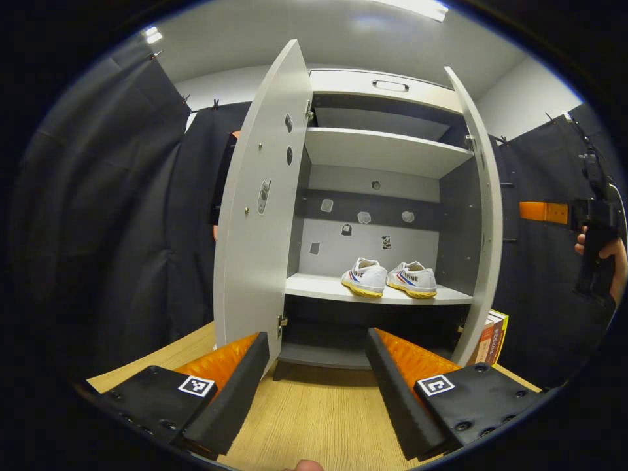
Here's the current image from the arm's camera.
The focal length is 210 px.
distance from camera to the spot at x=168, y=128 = 70.6 cm
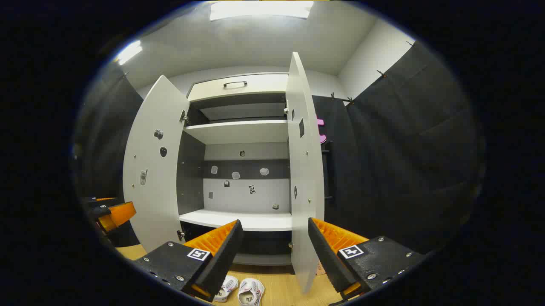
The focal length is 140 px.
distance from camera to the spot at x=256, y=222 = 52.0 cm
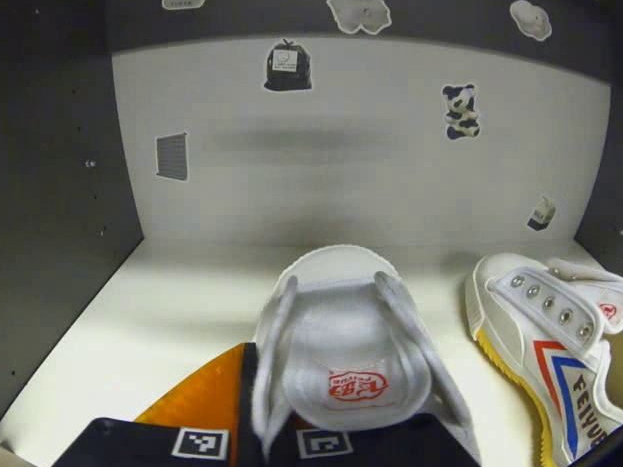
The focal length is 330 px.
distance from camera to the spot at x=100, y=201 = 20.9 cm
